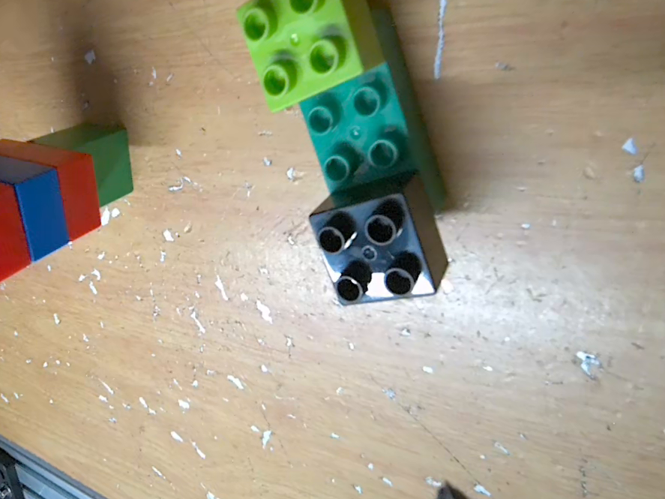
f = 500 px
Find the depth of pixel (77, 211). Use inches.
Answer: approx. 7.6 inches
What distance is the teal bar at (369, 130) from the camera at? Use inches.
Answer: approx. 6.6 inches
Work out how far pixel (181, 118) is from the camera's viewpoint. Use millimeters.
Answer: approx. 215 millimeters
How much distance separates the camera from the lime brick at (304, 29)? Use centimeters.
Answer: approx. 14.4 centimeters
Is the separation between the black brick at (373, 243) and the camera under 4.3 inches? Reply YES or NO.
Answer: NO
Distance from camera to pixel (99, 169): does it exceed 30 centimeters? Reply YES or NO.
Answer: NO
